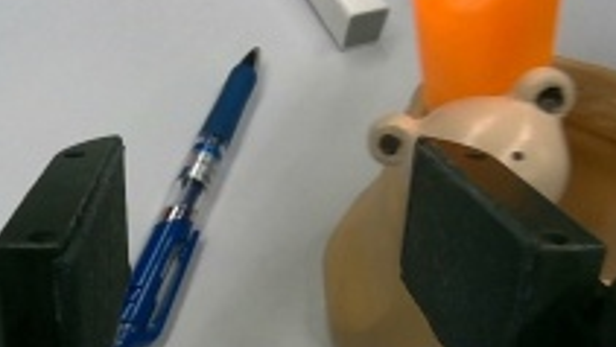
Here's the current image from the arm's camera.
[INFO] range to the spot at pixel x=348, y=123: 25.3 centimeters
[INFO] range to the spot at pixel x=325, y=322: 19.8 centimeters
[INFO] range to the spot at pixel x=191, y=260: 20.4 centimeters
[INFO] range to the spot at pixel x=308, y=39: 28.1 centimeters
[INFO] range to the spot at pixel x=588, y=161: 18.2 centimeters
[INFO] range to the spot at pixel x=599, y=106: 17.3 centimeters
